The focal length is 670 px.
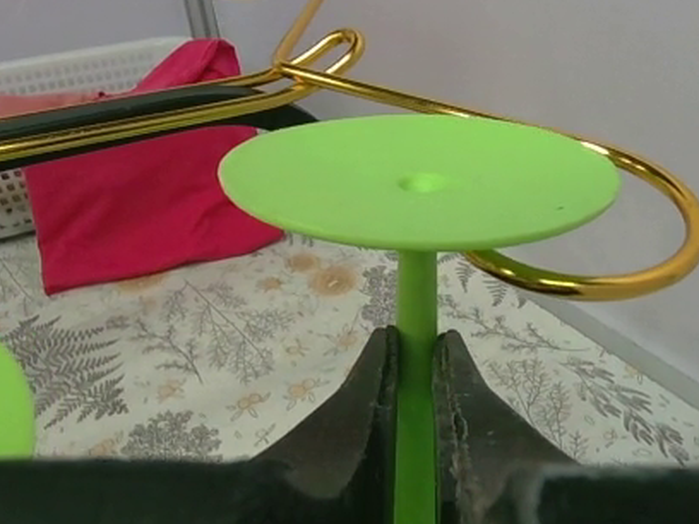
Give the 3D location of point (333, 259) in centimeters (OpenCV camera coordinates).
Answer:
(-1.3, -0.2, 60.7)

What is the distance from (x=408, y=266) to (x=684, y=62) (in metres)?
0.33

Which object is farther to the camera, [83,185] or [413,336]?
[83,185]

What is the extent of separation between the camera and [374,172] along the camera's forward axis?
0.13 meters

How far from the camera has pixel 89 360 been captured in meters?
0.53

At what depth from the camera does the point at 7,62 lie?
811 mm

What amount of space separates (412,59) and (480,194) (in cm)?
51.2

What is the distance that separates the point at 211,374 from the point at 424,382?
0.41m

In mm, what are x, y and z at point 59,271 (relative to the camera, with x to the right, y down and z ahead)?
(-249, 8, 606)

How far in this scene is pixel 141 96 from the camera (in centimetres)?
18.6

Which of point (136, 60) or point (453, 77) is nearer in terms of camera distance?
point (453, 77)

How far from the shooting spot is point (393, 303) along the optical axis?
1.788 feet

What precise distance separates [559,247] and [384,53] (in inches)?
9.88

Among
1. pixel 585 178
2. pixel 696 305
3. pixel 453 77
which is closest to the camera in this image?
pixel 585 178

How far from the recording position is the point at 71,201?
1.999 feet

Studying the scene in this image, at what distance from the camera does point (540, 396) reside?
448 mm

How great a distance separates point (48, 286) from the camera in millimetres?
600

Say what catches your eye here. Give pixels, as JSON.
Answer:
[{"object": "green wine glass", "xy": [420, 182]}]
